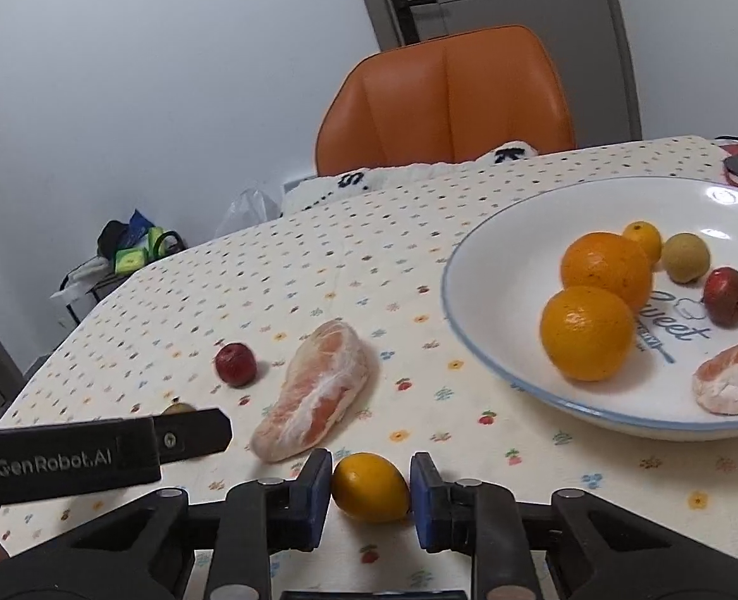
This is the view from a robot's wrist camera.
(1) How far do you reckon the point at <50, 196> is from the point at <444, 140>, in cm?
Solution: approximately 193.7 centimetres
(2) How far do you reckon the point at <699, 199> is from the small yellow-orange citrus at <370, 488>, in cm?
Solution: approximately 24.5 centimetres
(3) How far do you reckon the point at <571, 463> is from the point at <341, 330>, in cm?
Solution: approximately 12.7 centimetres
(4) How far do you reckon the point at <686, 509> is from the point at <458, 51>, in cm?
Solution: approximately 79.7 centimetres
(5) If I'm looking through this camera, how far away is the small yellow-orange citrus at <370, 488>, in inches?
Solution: approximately 4.8 inches
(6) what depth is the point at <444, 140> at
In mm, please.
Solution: approximately 796 millimetres
